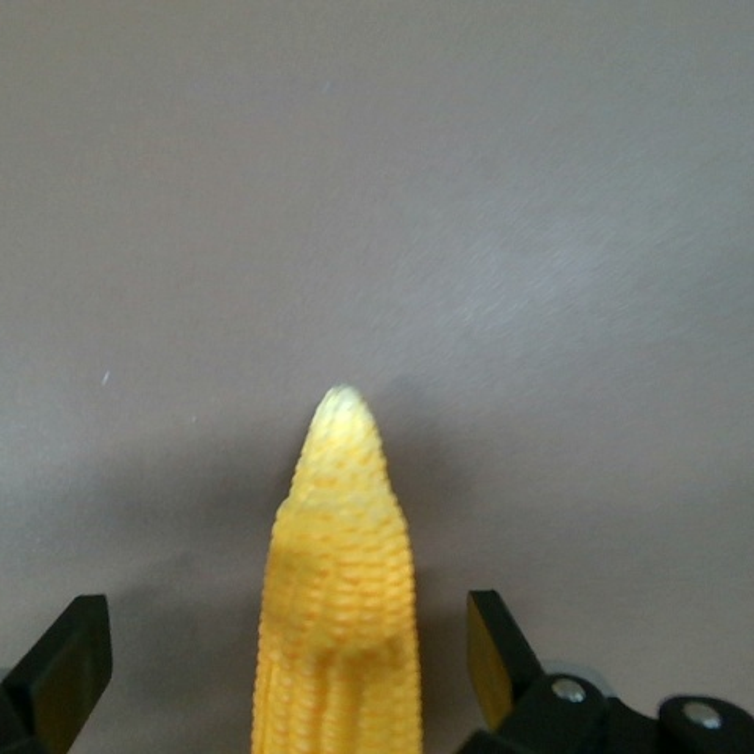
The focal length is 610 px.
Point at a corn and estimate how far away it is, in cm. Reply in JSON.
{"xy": [338, 668], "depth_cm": 15.6}
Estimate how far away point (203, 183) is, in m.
0.20
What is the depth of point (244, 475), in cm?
19.9
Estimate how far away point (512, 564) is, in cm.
18.9
